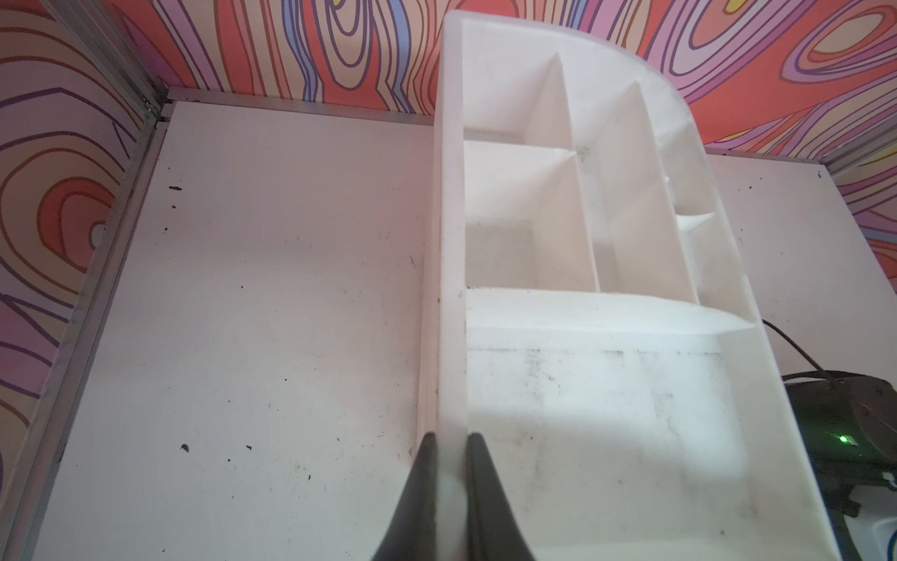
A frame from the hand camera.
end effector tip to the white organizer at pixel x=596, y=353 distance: 4.0 inches
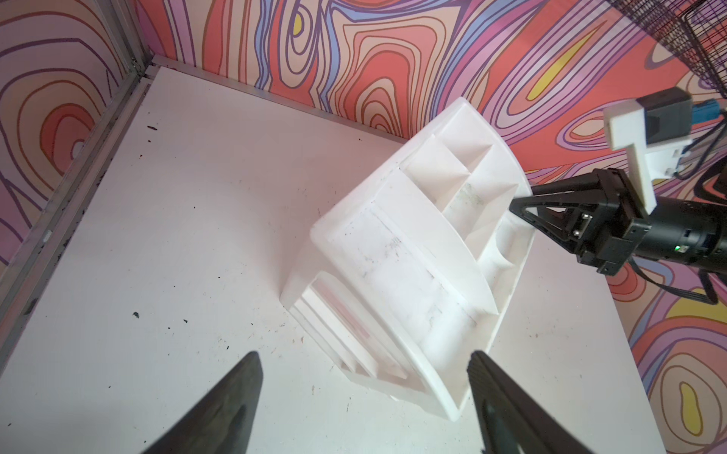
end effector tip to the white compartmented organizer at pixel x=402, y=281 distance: 4.6 inches
